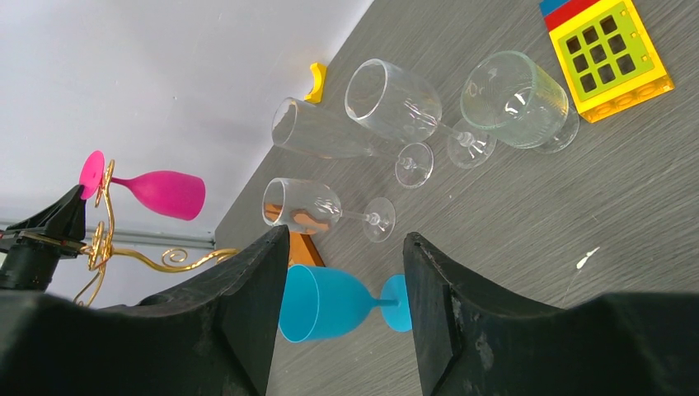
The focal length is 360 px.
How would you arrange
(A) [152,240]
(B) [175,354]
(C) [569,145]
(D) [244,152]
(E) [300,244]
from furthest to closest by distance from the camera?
1. (A) [152,240]
2. (D) [244,152]
3. (E) [300,244]
4. (C) [569,145]
5. (B) [175,354]

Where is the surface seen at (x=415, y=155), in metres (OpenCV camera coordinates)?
(0.089, -0.061, 0.503)

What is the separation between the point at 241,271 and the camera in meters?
0.097

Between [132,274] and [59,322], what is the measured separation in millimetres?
1084

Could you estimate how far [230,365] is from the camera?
0.078 metres

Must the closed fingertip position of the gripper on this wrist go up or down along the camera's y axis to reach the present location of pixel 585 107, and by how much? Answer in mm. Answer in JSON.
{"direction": "up", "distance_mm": 99}

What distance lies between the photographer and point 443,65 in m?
0.491

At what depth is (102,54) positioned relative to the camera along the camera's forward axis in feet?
2.018

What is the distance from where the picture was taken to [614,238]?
1.017 feet

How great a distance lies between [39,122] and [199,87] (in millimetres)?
303

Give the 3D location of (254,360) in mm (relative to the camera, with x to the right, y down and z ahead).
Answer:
(-27, 44, 97)

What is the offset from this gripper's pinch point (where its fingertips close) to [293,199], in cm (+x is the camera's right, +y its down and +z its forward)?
(-6.2, -1.7, 25.0)

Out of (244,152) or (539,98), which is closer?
(539,98)

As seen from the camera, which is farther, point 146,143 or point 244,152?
point 244,152

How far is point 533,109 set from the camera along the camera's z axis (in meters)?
0.282

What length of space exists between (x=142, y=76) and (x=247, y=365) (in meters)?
0.734

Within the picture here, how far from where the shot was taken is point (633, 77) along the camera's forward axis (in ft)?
0.953

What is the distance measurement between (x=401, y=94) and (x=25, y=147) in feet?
2.624

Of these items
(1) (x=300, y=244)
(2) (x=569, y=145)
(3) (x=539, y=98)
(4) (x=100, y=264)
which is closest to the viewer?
(3) (x=539, y=98)

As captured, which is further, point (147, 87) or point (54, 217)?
point (147, 87)

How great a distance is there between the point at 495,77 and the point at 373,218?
0.288 m

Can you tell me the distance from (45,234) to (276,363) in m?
0.439

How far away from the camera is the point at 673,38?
0.989 ft

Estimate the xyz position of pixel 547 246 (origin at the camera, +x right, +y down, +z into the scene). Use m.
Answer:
(0.195, 0.047, 0.351)

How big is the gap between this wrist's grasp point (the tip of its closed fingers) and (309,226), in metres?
0.274

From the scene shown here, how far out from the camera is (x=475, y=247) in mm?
412

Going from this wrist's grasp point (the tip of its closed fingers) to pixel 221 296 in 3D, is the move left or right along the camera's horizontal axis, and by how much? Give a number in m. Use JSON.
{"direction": "left", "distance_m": 0.026}
